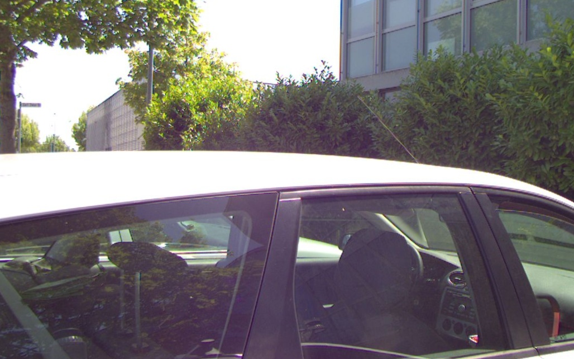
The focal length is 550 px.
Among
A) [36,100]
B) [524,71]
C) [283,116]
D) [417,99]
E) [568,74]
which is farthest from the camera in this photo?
[36,100]

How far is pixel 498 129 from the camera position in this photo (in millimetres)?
5936

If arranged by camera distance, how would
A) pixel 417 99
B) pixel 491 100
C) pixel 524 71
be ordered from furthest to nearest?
pixel 417 99, pixel 491 100, pixel 524 71

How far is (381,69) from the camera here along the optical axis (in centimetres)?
1273

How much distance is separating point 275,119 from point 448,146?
3.22 metres

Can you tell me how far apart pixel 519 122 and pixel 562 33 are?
3.02 feet

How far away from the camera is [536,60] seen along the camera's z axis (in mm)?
5783

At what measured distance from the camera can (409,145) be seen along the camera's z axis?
7715mm

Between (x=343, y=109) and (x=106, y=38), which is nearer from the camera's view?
(x=343, y=109)

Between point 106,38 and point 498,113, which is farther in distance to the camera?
point 106,38

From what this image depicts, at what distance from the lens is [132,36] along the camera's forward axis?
9.29m

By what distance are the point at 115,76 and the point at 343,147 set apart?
12.8 meters

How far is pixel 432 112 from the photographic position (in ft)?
24.2

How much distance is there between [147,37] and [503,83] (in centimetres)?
594

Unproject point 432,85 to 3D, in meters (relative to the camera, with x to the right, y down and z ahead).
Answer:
(2.01, -1.26, 7.68)

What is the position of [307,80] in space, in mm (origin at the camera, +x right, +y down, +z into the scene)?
(339, -1570, 9061)

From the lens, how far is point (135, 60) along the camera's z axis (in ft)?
64.0

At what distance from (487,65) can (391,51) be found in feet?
19.3

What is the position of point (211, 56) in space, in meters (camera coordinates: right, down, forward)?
(-2.70, -4.23, 19.56)

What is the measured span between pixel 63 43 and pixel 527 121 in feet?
32.7

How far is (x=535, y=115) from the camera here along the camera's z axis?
5536 millimetres

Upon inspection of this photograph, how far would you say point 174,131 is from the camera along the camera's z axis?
12.5 metres

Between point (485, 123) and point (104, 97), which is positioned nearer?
point (485, 123)
